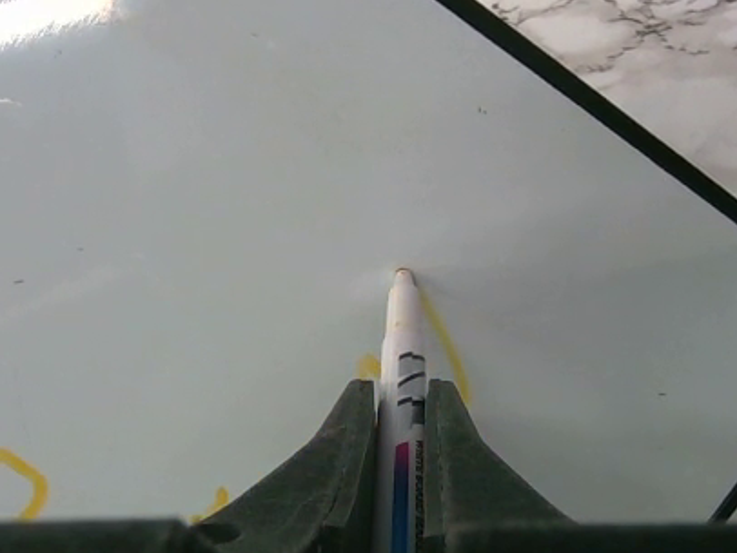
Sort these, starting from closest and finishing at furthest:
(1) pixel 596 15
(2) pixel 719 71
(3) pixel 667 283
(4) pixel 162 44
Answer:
(4) pixel 162 44 < (3) pixel 667 283 < (2) pixel 719 71 < (1) pixel 596 15

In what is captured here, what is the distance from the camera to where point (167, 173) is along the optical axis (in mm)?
171

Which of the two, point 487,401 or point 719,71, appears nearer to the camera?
point 487,401

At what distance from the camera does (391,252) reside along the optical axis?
0.18 m

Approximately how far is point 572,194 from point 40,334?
135 mm

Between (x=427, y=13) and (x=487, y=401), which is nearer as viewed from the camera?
(x=427, y=13)

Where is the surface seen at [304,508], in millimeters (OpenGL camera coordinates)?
(-8, -28, -85)

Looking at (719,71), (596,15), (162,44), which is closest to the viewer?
(162,44)

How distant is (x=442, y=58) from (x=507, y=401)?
9.1 cm

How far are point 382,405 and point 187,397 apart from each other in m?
0.07

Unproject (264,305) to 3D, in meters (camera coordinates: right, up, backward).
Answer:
(-0.026, -0.007, -0.181)

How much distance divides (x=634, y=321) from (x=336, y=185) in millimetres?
88

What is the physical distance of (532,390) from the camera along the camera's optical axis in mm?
192

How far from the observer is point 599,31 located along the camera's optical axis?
31.5 centimetres

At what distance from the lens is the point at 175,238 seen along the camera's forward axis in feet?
0.57

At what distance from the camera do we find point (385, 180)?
0.575ft

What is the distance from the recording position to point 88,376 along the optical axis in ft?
0.60

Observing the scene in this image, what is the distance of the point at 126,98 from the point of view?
16.7cm

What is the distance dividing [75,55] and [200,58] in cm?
2.7

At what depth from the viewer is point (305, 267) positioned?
0.18 metres

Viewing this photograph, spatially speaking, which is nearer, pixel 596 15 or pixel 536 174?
pixel 536 174

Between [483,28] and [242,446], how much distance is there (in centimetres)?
12.2

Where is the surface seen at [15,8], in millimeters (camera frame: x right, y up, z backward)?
(-75, 57, -161)
